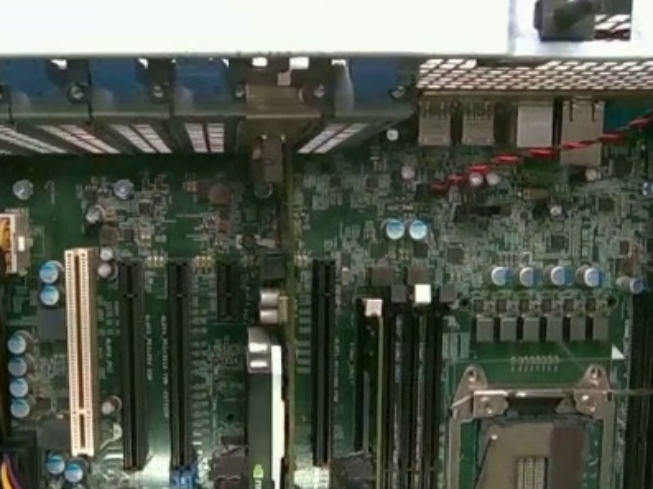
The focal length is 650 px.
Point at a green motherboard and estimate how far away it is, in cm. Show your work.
Position in the image: (443, 298)
Endpoints: (14, 415), (630, 369)
Size in the image = sqrt((630 - 14)^2 + (415 - 369)^2) = 618 px
Actual size: about 27.1 cm
Distance = focal length * actual size / size in the image = 650 * 27.1 / 618 = 28.5 cm
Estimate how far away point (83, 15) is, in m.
0.121
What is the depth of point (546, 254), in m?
0.282
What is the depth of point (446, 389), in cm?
28.6
